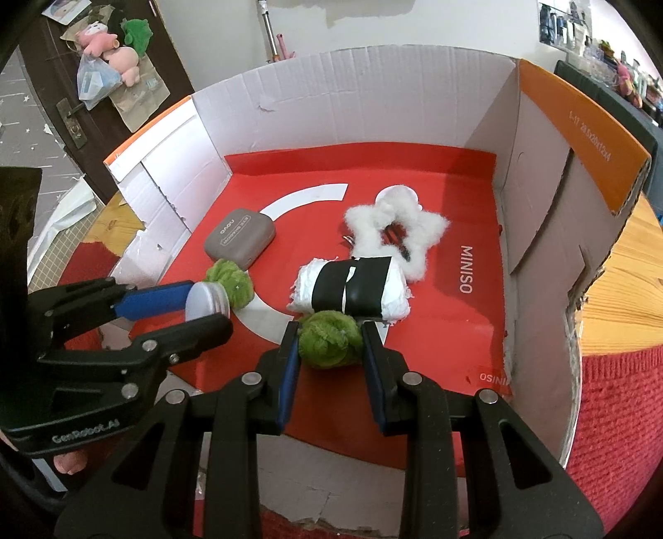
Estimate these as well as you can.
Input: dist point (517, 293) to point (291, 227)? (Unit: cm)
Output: 16.3 cm
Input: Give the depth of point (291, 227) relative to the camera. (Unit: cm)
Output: 19.3 cm
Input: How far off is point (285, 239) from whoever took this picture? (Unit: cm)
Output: 18.6 cm
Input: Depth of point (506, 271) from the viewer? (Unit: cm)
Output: 12.9 cm
